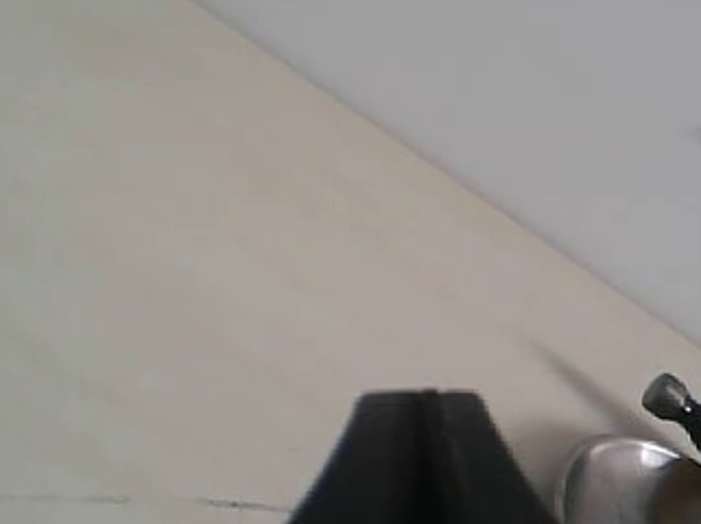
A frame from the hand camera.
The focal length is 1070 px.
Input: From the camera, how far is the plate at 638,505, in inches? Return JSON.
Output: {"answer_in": 20.2}
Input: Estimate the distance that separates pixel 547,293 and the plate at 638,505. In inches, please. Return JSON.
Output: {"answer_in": 6.4}
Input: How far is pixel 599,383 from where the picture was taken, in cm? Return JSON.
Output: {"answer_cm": 59.6}
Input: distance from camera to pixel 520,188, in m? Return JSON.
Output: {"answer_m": 0.677}
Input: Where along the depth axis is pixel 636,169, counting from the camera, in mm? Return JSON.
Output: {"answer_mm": 648}
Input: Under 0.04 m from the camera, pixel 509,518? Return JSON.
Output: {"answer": false}
